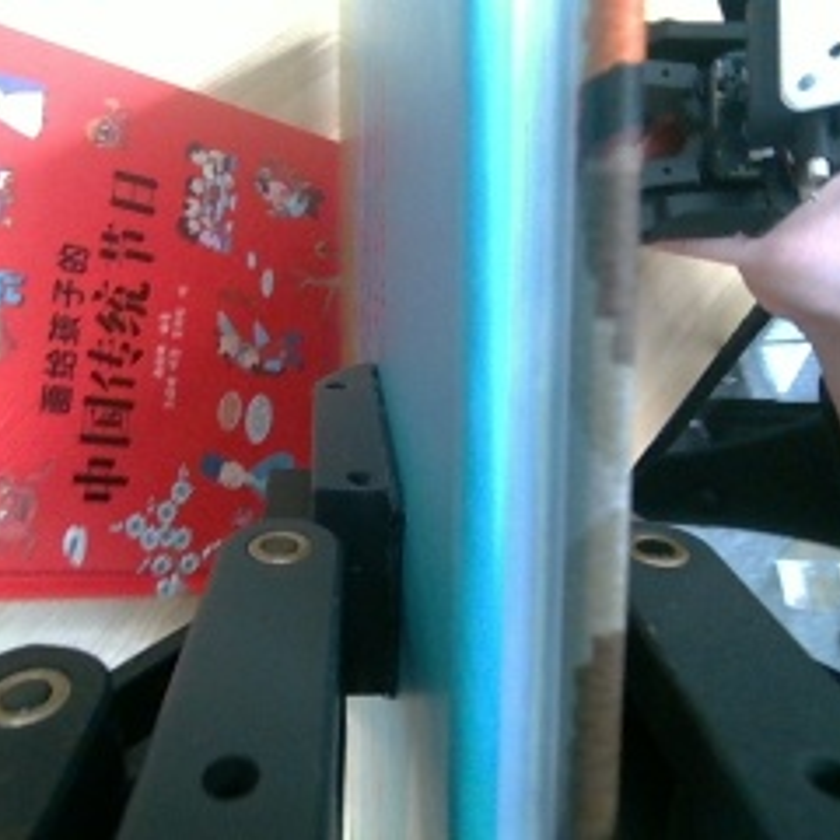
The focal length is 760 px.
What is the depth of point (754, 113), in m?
0.258
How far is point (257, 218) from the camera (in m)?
0.279
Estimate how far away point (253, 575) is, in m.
0.073
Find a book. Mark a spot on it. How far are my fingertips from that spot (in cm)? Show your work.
Where the fingertips would meet: at (410, 433), depth ≈ 11.2 cm
Book: at (61, 341), depth ≈ 24.4 cm
Ahead = object depth - fingertip depth = 24.4 - 11.2 = 13.2 cm
Right of the fingertips ≈ -10.0 cm
Down from the fingertips ≈ -2.7 cm
Distance = √(ahead² + right² + down²) = √(13.2² + (-10.0)² + (-2.7)²) = 16.8 cm
